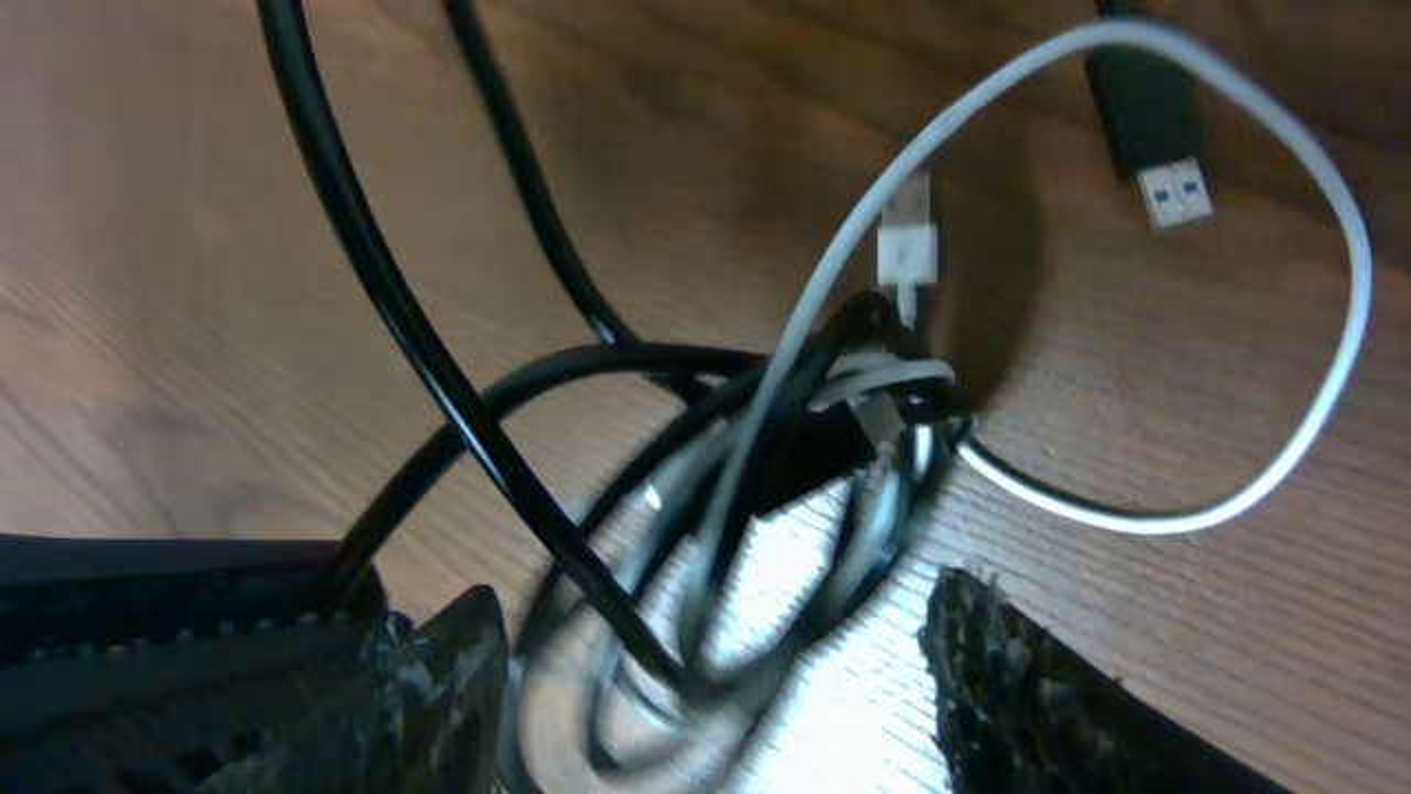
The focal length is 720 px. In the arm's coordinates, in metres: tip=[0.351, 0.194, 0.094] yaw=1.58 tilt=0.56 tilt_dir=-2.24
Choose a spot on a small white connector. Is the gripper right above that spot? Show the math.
Small white connector: at (1173, 184)
Spot straight below the gripper: (872, 497)
Error right in the picture ≈ 0.063 m
Error up in the picture ≈ 0.074 m
Picture right, in the arm's axes = (cos(yaw), sin(yaw)) = (cos(1.58), sin(1.58)) = (-0.009, 1.000)
Picture up, in the arm's axes = (-sin(yaw), cos(yaw)) = (-1.000, -0.009)
Move = error right × picture right + error up × picture up = 0.063 × (-0.009, 1.000) + 0.074 × (-1.000, -0.009) = (-0.075, 0.062) m
New position = tip + move = (0.351, 0.194) + (-0.075, 0.062) = (0.276, 0.256) m
Distance to move = √((-0.075)² + 0.062²) = 0.097 m
Lined up (within 0.02 m)? 0.097 ≥ 0.02, so no
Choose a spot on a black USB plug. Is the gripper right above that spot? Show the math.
Black USB plug: at (1138, 84)
Spot straight below the gripper: (872, 497)
Error right in the picture ≈ 0.055 m
Error up in the picture ≈ 0.095 m
Picture right, in the arm's axes = (cos(yaw), sin(yaw)) = (cos(1.58), sin(1.58)) = (-0.009, 1.000)
Picture up, in the arm's axes = (-sin(yaw), cos(yaw)) = (-1.000, -0.009)
Move = error right × picture right + error up × picture up = 0.055 × (-0.009, 1.000) + 0.095 × (-1.000, -0.009) = (-0.095, 0.054) m
New position = tip + move = (0.351, 0.194) + (-0.095, 0.054) = (0.256, 0.248) m
Distance to move = √((-0.095)² + 0.054²) = 0.109 m
Lined up (within 0.02 m)? 0.109 ≥ 0.02, so no
